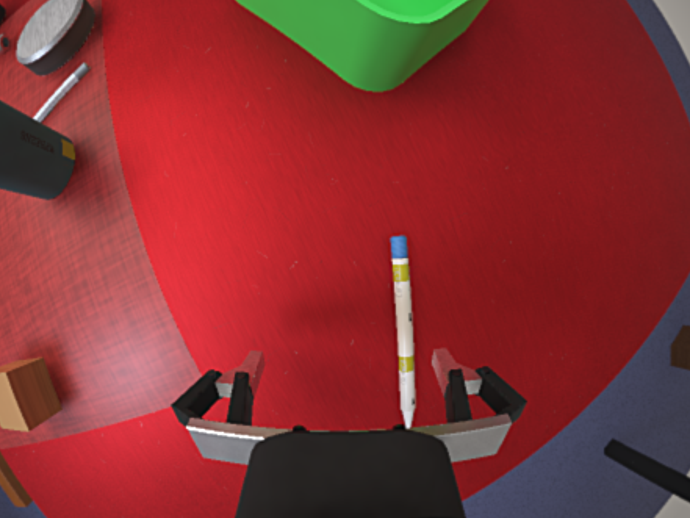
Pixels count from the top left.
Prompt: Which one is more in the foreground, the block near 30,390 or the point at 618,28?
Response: The block near 30,390

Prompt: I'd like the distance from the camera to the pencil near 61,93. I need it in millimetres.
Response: About 159 millimetres

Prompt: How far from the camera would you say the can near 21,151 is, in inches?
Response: About 4.3 inches

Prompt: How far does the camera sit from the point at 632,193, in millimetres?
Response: About 245 millimetres

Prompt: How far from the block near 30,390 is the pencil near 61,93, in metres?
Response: About 0.242 metres

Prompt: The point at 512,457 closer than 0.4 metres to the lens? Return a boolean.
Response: True

